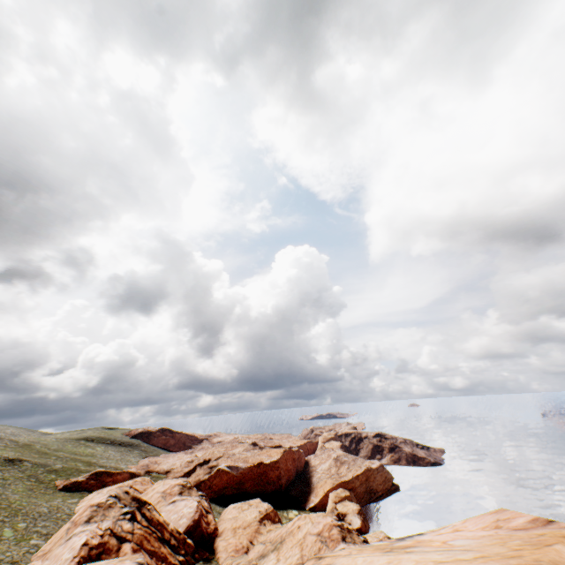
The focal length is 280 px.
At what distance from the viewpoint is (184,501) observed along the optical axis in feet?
138

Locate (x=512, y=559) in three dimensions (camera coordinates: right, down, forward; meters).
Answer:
(2.71, 3.26, 3.33)

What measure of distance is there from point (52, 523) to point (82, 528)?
41.6ft

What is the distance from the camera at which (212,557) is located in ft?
120

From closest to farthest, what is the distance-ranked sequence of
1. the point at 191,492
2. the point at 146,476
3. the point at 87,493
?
the point at 191,492 < the point at 87,493 < the point at 146,476

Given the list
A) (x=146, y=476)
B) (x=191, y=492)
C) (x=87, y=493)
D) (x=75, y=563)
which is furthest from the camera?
(x=146, y=476)

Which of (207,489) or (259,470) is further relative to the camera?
(259,470)

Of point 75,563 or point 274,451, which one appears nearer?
point 75,563

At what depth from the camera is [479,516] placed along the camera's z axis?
7.18 metres

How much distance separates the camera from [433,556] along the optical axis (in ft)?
13.6

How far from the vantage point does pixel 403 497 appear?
6900 cm

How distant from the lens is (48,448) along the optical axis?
219 ft

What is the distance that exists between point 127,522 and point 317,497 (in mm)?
47629

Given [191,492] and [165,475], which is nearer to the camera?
[191,492]

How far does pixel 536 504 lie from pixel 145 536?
254ft

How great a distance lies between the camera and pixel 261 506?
4897 centimetres

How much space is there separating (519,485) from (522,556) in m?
100

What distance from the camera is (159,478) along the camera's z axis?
209 ft

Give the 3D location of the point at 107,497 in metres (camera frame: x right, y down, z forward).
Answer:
(-20.72, 25.42, 33.41)

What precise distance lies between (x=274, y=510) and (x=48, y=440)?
2509 inches

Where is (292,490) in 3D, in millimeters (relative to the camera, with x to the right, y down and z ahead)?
(2565, 52528, 71375)

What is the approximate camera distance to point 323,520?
3884 centimetres

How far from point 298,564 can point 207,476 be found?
34.5m
